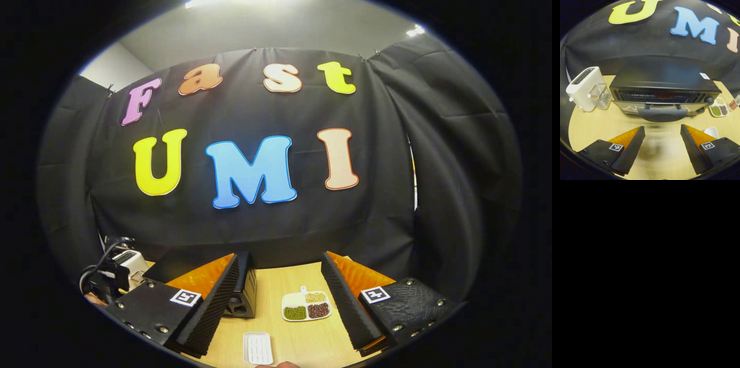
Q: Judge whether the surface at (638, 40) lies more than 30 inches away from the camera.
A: No.
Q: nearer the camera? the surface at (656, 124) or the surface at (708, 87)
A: surface at (708, 87)
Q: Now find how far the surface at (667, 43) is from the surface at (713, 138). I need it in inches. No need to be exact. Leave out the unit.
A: 21
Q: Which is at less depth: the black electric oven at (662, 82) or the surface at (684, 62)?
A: black electric oven at (662, 82)
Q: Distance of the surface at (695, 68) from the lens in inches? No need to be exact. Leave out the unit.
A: 11
